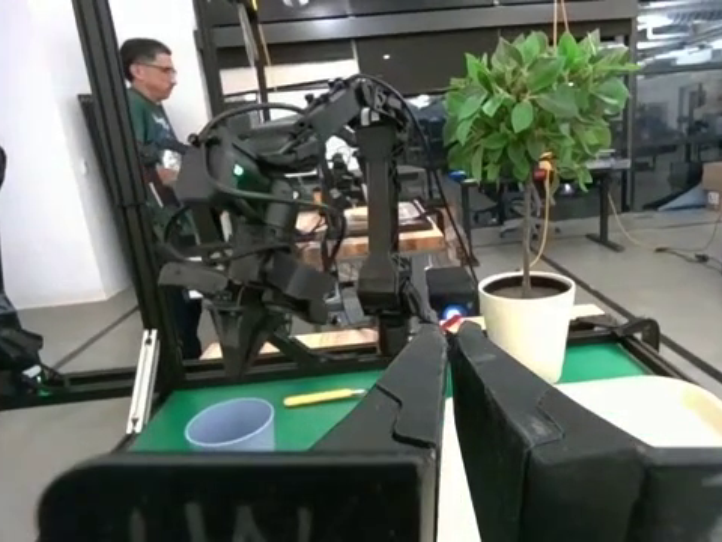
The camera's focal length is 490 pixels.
(1) How far ahead of your fingertips is the potted plant at pixel 528,167, counting only the way the gripper faces? No need to be exact.
Solution: About 42 cm
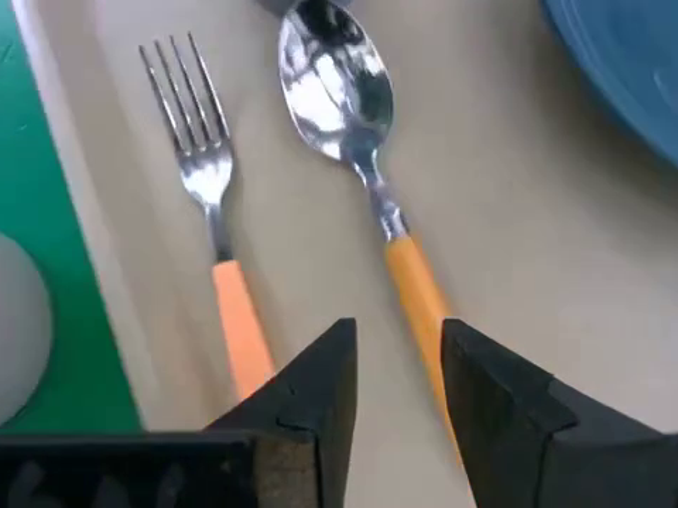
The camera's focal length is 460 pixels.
(2) How far ahead of your fingertips is the fork at pixel 204,155, counting only the way the gripper faces? No need to be exact.
Solution: About 10 cm
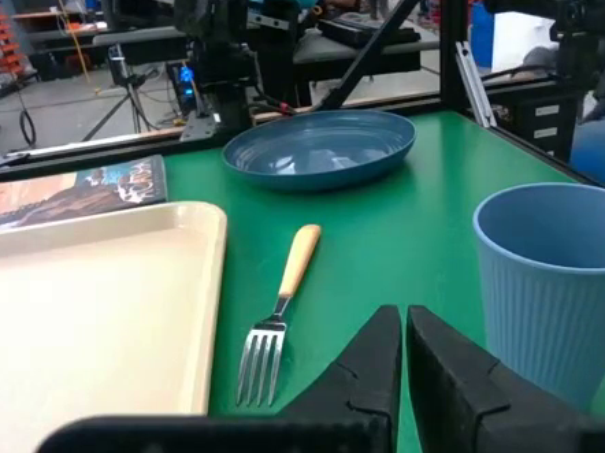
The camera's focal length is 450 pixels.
(3) How far ahead of your fingertips is the fork at pixel 274,331, counting only the way the gripper faces? No need to be exact.
Solution: About 21 cm
